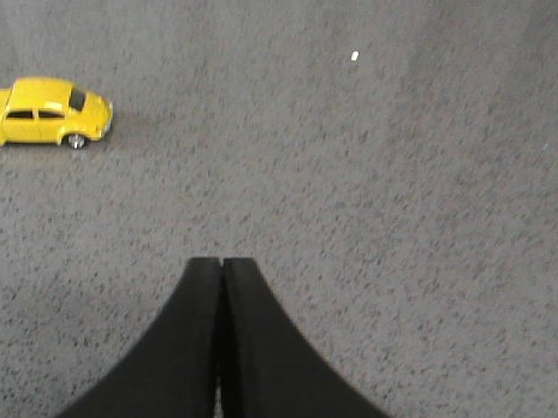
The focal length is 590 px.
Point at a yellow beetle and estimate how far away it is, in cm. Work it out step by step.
Location: (36, 111)
Opposite edges: (35, 141), (36, 76)
Size in the image = √((36 - 35)² + (141 - 76)²) = 65 px
True size ≈ 4.9 cm
Distance = focal length × true size / size in the image = 590 × 4.9 / 65 = 44.5 cm
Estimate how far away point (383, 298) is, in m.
0.358
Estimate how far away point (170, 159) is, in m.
0.439
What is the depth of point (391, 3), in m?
0.594
